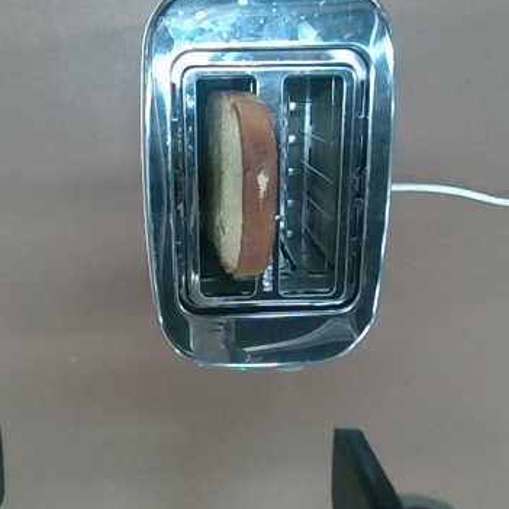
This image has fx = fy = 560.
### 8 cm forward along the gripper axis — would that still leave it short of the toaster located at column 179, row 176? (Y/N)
Y

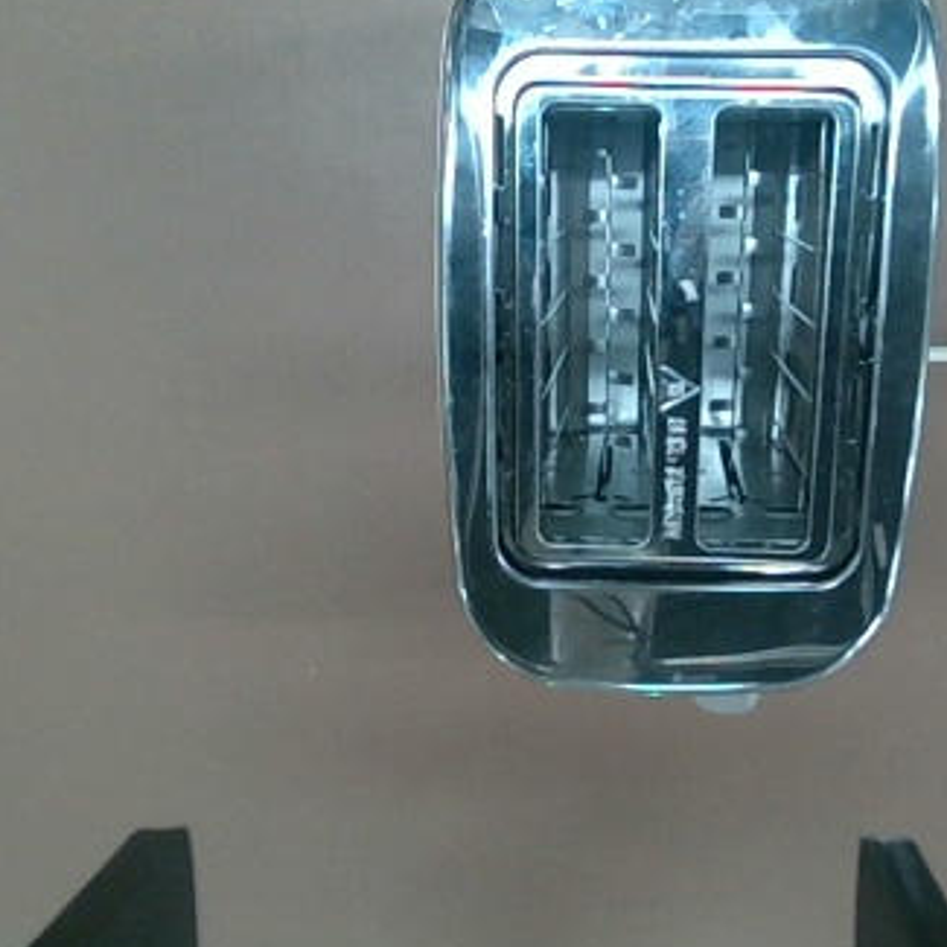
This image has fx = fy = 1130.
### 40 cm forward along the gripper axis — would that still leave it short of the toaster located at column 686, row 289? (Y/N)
N

